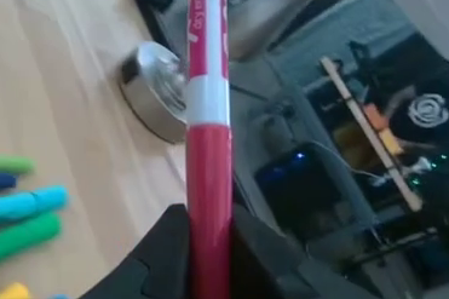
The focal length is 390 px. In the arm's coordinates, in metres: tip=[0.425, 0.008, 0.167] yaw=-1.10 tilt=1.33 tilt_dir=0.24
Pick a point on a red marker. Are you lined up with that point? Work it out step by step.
Red marker: at (203, 103)
Going straight down, the gripper lands: below the picture
Error right in the picture ≈ -0.024 m
Error up in the picture ≈ 0.013 m
Picture right, in the arm's axes = (cos(yaw), sin(yaw)) = (cos(-1.10), sin(-1.10)) = (0.454, -0.891)
Picture up, in the arm's axes = (-sin(yaw), cos(yaw)) = (0.891, 0.454)
Move = error right * picture right + error up * picture up = -0.024 * (0.454, -0.891) + 0.013 * (0.891, 0.454) = (0.001, 0.027) m
New position = tip + move = (0.425, 0.008) + (0.001, 0.027) = (0.426, 0.035) m
Length of the move = sqrt(0.001^2 + 0.027^2) = 0.027 m
Lined up (within 0.02 m)? 0.027 >= 0.02, so no
